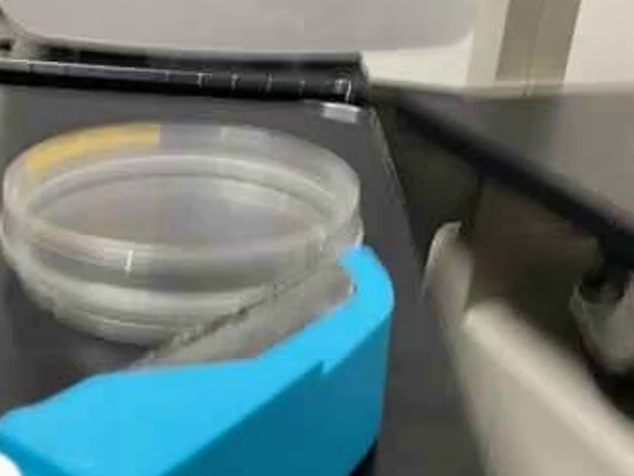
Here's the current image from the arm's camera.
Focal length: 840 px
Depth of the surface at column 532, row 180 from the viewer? Around 25.6 centimetres.
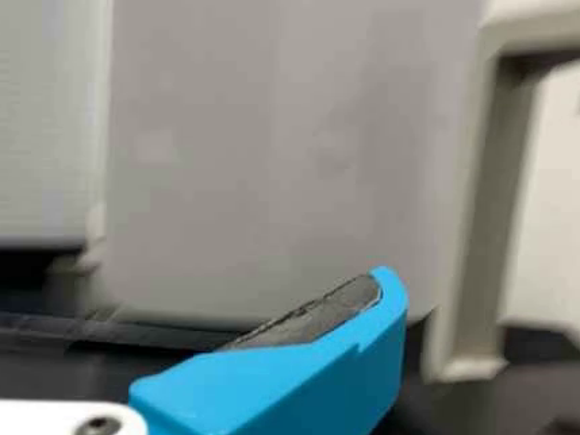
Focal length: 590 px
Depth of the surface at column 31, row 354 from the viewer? Around 39.0 centimetres.
